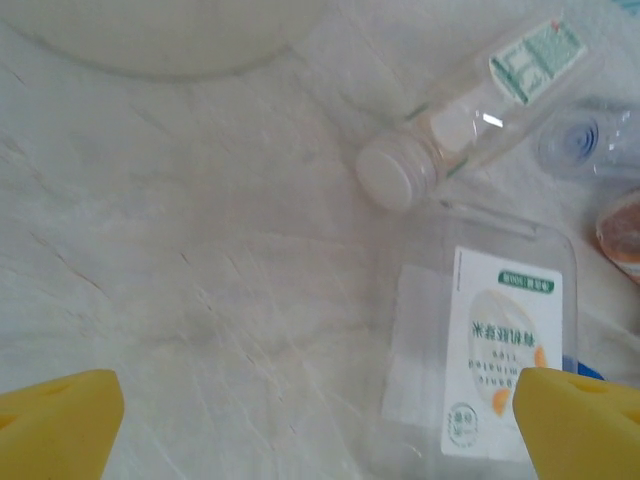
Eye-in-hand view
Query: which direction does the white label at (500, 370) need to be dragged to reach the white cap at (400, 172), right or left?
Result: Left.
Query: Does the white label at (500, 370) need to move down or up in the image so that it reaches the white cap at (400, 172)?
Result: Up.
